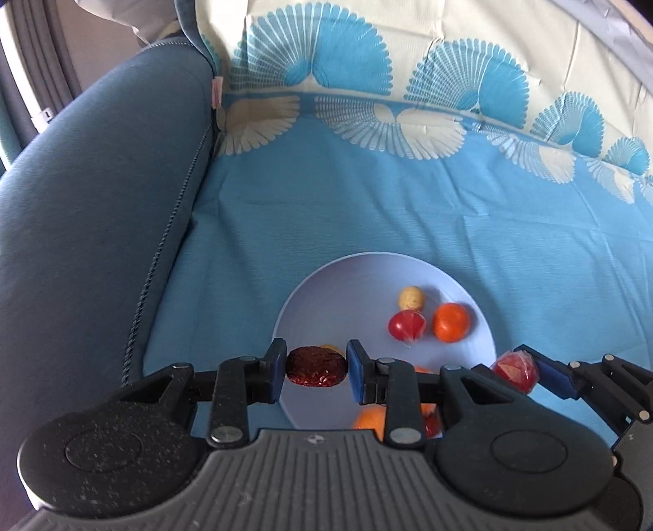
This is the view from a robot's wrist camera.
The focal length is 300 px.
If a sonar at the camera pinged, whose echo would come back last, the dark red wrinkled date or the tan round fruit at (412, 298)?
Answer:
the tan round fruit
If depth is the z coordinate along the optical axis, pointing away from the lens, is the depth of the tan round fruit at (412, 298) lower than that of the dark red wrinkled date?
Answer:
no
